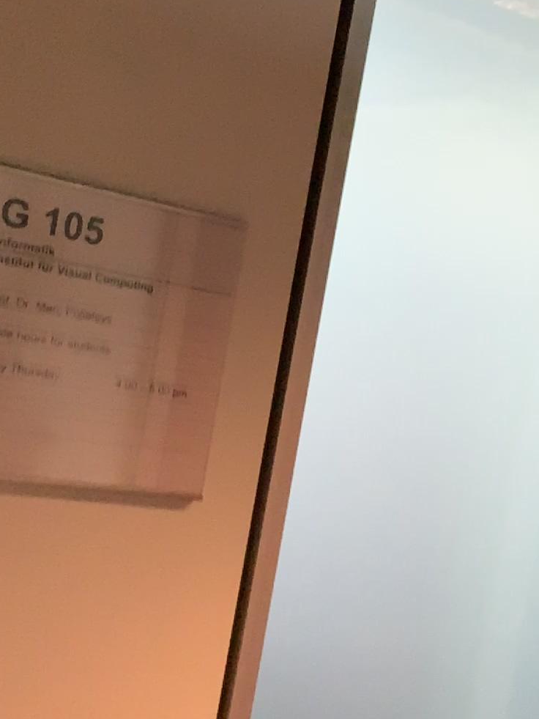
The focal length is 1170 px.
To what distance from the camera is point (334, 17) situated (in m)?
0.92

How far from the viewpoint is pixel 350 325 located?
2479 mm

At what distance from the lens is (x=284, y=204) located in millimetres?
912

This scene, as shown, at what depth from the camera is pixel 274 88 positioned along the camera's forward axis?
35.4 inches

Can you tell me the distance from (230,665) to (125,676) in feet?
0.26

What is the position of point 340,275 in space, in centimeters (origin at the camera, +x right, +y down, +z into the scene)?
(15, -17, 244)

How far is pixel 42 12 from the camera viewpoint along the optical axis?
814 millimetres

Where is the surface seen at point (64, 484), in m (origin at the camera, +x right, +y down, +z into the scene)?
(-0.14, 0.09, 0.84)

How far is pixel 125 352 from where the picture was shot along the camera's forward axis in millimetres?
856

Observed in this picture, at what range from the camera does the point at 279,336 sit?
3.02 feet

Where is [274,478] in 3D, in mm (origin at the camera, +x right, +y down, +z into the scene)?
(4, 95, 931)

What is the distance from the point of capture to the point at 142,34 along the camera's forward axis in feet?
2.78

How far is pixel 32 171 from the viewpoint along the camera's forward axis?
0.82m
